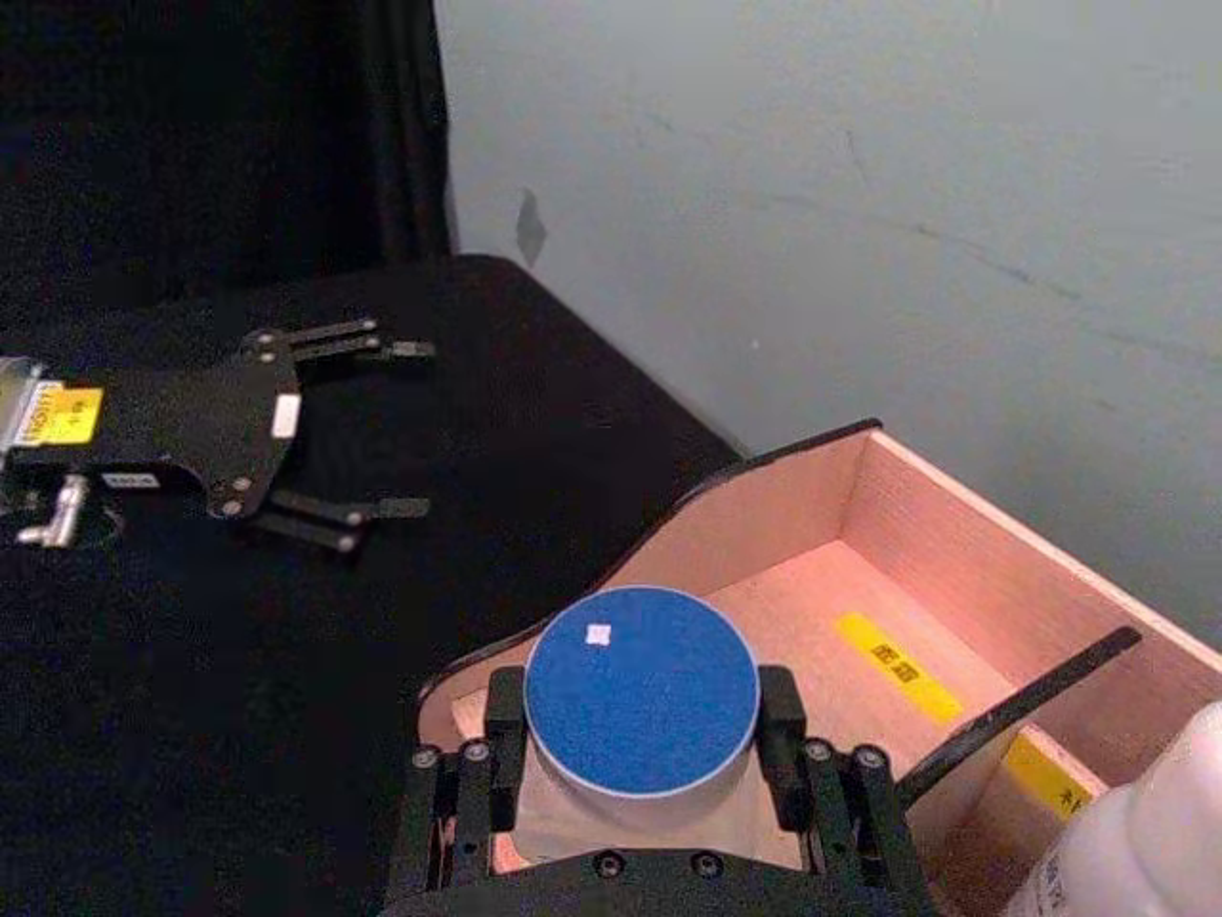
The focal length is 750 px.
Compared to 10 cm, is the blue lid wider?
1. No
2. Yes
1. No
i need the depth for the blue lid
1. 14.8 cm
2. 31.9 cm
1. 14.8 cm
